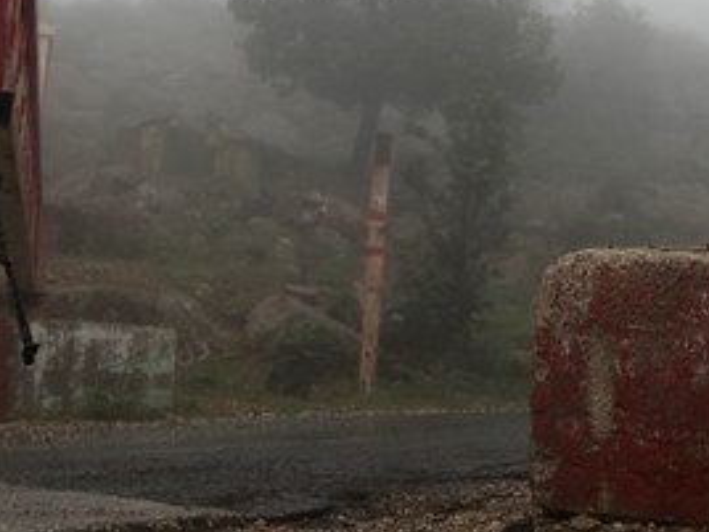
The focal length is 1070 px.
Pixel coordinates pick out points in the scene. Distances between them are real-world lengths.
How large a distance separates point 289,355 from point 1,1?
10.2m

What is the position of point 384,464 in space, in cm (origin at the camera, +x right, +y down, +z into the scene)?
(15, 109, 608)

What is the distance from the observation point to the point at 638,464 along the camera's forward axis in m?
3.59

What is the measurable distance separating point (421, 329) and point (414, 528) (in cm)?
1135

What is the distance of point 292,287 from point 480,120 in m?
3.85

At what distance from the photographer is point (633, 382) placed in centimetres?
357

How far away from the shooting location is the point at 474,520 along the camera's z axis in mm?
4028

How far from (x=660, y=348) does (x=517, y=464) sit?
2896 millimetres

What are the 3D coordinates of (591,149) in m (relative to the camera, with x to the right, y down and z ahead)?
(7.87, -3.99, 37.55)

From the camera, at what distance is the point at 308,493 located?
4.69m

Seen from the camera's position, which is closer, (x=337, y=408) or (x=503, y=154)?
(x=337, y=408)

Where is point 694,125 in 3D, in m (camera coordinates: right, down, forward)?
(12.55, -5.34, 42.18)

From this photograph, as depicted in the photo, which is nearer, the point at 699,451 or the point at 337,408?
the point at 699,451

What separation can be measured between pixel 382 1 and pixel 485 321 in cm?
1557

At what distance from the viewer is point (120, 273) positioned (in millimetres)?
15752

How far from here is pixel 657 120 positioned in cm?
4188

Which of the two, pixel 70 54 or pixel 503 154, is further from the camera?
pixel 70 54

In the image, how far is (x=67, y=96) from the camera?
36.7 meters

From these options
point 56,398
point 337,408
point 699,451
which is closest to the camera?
point 699,451

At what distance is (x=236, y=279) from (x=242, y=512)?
13620 millimetres

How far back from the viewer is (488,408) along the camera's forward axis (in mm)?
12058

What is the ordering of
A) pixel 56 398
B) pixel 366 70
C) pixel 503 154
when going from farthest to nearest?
1. pixel 366 70
2. pixel 503 154
3. pixel 56 398

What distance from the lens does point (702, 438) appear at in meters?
3.51
